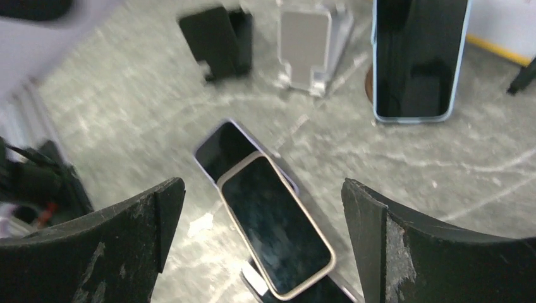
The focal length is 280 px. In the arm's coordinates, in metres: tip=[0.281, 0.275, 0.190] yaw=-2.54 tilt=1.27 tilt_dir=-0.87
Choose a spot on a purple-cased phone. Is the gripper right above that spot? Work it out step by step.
Purple-cased phone: at (220, 151)
Spot straight below the gripper: (312, 221)
Offset right in the picture ≈ -0.120 m
Offset up in the picture ≈ 0.097 m
Picture right, in the arm's axes = (cos(yaw), sin(yaw)) = (cos(-2.54), sin(-2.54)) = (-0.824, -0.566)
Picture up, in the arm's axes = (-sin(yaw), cos(yaw)) = (0.566, -0.824)
Move = offset right × picture right + offset up × picture up = -0.120 × (-0.824, -0.566) + 0.097 × (0.566, -0.824) = (0.154, -0.012) m
Target = tip + move = (0.281, 0.275) + (0.154, -0.012) = (0.435, 0.263) m
Length of the move = √(0.154² + (-0.012)²) = 0.154 m
Lined up (within 0.02 m)? 0.154 ≥ 0.02, so no
